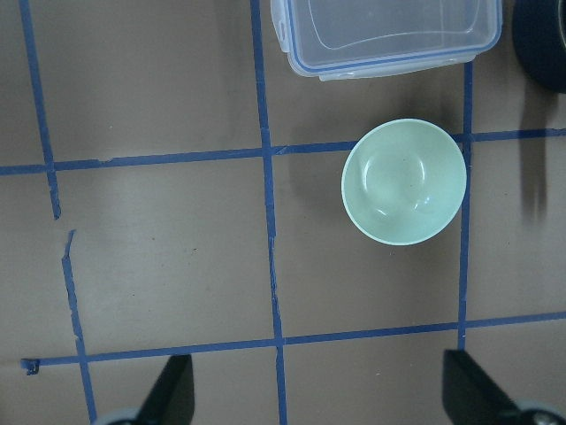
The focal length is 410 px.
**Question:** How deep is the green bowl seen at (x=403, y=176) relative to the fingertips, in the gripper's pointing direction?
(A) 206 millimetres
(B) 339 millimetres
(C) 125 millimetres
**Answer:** B

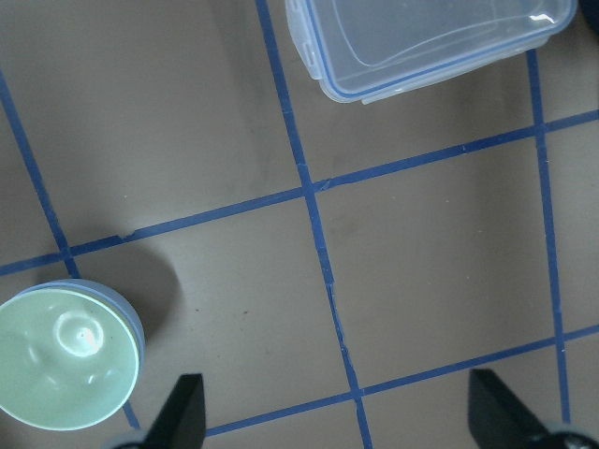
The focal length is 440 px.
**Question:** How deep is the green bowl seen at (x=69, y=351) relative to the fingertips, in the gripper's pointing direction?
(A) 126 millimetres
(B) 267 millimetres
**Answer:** B

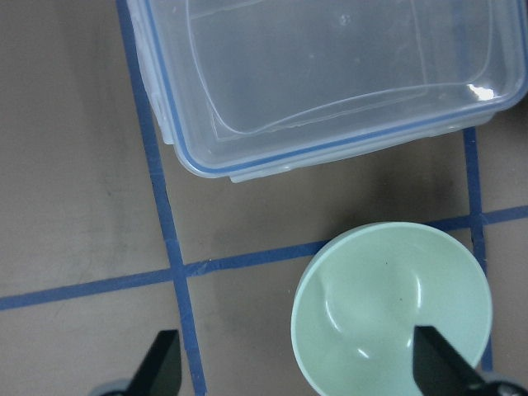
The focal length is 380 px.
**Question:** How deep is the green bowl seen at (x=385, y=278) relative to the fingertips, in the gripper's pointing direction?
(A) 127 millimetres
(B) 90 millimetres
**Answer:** B

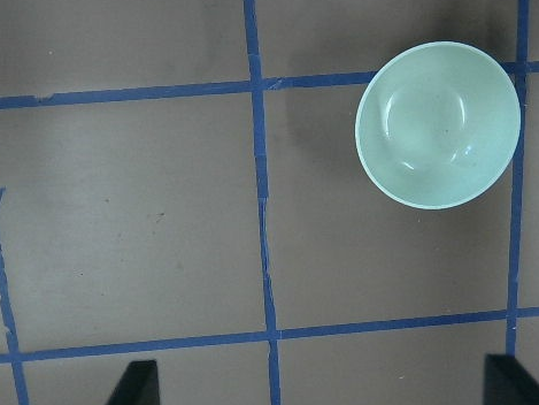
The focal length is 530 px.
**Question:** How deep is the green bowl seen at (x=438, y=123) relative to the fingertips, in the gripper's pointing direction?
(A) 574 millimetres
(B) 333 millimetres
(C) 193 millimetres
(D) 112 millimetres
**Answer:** B

